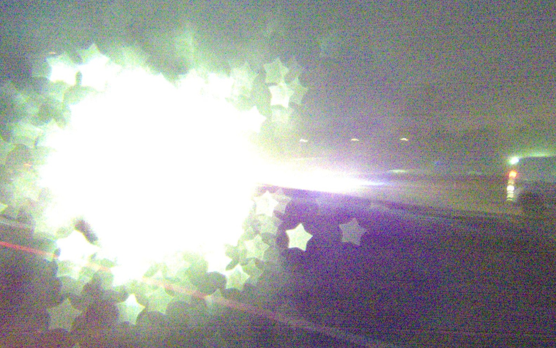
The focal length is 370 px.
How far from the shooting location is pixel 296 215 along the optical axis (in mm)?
11601

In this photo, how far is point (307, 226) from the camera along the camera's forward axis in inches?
350

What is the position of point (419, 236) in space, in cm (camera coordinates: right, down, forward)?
(295, 128, 807)

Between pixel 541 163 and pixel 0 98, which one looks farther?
pixel 0 98

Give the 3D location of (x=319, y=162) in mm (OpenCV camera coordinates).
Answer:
(7383, -2074, 67300)

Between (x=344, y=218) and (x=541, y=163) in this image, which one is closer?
(x=344, y=218)

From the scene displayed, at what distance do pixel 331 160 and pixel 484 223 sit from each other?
198ft

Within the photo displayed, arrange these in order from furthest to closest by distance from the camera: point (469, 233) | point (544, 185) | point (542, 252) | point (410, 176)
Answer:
point (410, 176), point (544, 185), point (469, 233), point (542, 252)

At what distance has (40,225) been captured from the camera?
932 centimetres

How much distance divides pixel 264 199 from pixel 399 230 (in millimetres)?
8197

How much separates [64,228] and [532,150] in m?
13.8

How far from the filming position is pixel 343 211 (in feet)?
36.5

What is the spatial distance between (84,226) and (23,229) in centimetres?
145

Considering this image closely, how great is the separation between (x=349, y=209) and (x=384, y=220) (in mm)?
1719

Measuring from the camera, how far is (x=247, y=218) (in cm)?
1015

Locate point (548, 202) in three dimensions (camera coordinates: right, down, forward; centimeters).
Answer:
(783, 81, 1147)

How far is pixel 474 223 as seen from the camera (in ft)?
24.2

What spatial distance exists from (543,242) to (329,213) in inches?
217

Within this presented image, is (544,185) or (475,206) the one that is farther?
(475,206)

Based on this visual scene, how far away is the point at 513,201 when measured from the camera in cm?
1233

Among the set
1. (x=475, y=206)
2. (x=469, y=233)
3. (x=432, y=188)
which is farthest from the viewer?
(x=432, y=188)

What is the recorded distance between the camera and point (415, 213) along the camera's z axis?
8674 millimetres

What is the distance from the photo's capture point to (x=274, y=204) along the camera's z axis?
49.1ft
